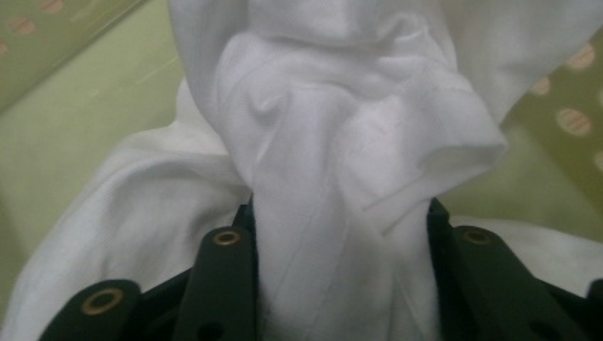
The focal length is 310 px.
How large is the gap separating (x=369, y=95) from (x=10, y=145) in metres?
0.167

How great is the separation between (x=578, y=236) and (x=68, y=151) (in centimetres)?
19.5

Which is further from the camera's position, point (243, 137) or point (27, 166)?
point (27, 166)

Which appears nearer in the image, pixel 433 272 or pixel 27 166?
pixel 433 272

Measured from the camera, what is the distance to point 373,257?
0.066m

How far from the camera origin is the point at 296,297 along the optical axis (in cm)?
6.4

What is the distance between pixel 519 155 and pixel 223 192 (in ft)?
0.334

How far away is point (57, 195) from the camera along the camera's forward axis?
0.137 meters

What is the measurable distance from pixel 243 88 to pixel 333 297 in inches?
2.15

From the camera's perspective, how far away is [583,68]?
10.7 centimetres

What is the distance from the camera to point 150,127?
13.5cm

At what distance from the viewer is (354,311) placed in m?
0.063

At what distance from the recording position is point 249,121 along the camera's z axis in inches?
3.14

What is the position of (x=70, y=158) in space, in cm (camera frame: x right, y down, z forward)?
(-10.5, -0.6, 13.9)

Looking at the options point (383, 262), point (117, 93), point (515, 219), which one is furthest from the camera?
point (117, 93)

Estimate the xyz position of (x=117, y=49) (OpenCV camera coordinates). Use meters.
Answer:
(-0.086, -0.057, 0.143)

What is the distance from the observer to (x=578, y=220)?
9.1 cm

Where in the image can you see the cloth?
(342, 121)
